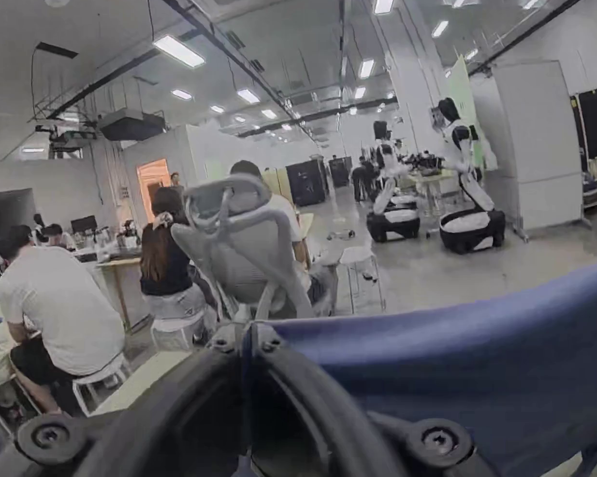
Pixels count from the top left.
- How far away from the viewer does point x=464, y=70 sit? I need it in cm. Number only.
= 256.6
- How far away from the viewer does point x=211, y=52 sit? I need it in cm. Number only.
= 520.9
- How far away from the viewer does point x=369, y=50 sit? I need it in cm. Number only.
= 559.8
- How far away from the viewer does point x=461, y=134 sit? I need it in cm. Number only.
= 226.3
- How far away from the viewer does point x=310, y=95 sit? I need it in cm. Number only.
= 737.8
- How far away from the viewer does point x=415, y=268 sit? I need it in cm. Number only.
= 260.2
